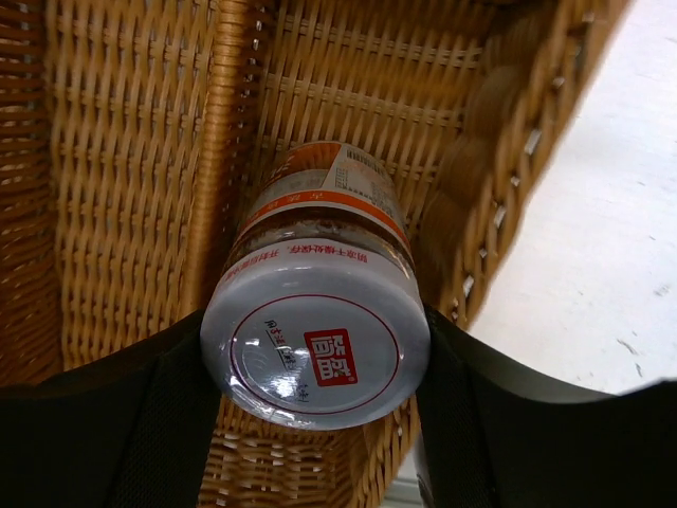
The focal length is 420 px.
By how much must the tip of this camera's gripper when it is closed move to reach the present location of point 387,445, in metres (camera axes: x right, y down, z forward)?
(0.028, 0.067, 0.038)

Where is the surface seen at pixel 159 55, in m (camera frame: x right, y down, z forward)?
(-0.071, -0.081, 0.163)

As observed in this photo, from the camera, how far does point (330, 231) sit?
10.1 centimetres

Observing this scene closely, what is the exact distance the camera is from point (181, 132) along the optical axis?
0.578 ft

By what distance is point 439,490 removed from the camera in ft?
0.336

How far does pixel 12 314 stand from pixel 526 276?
25.1 cm

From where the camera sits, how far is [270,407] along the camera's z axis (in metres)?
0.110

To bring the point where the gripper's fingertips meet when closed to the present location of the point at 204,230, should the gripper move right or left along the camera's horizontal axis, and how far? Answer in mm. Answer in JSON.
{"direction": "left", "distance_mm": 39}

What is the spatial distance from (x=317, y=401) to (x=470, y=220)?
7.8 centimetres

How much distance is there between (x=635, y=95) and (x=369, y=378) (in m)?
0.175

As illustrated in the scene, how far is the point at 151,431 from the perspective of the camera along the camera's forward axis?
83mm

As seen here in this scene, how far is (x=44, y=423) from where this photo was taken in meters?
0.053

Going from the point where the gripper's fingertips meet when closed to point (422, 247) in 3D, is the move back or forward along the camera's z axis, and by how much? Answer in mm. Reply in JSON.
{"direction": "forward", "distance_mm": 36}

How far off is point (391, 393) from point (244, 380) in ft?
0.125

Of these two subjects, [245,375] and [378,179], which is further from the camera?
[378,179]

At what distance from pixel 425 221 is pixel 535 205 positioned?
0.059 meters

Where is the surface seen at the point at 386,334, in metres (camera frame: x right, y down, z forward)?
(0.011, 0.018, 0.098)

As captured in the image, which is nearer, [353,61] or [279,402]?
[279,402]

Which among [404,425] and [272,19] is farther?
[404,425]

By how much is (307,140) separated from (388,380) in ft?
0.378

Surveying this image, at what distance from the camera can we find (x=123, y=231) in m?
0.199

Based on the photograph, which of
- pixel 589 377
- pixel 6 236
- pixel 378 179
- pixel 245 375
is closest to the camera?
pixel 245 375

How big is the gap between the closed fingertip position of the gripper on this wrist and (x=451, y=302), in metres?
0.048

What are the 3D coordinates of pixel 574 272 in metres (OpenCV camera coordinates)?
(0.125, 0.006, 0.218)

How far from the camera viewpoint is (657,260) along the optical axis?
21.6 centimetres

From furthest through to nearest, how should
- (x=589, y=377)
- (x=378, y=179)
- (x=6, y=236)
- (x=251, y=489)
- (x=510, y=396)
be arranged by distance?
(x=589, y=377), (x=251, y=489), (x=6, y=236), (x=378, y=179), (x=510, y=396)

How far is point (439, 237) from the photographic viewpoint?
0.167 m
